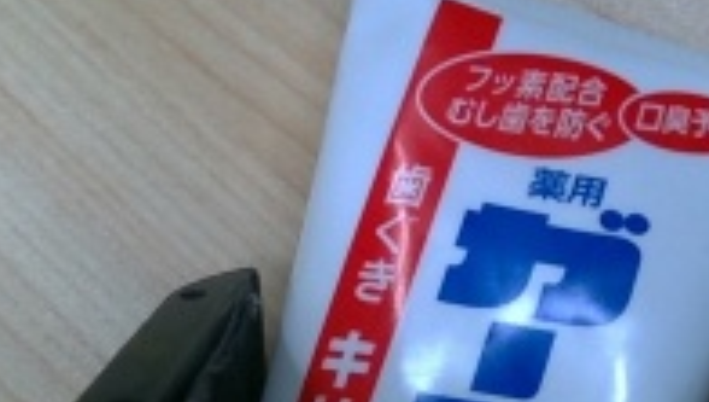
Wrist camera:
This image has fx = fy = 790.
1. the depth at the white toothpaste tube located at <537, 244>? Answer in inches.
The white toothpaste tube located at <537, 244> sits about 3.4in away.
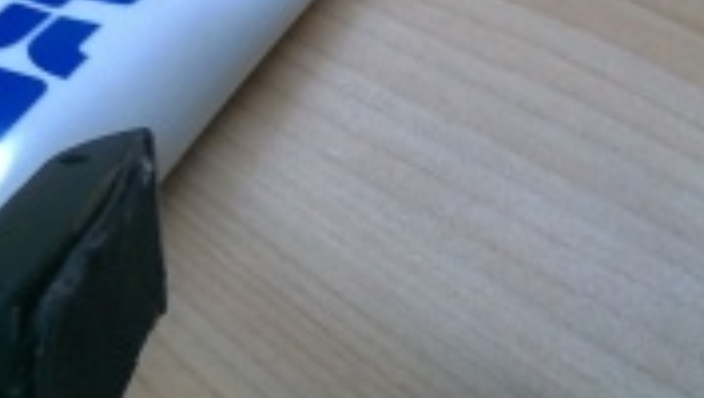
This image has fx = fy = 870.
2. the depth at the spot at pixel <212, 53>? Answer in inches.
The spot at pixel <212, 53> sits about 5.4in away.
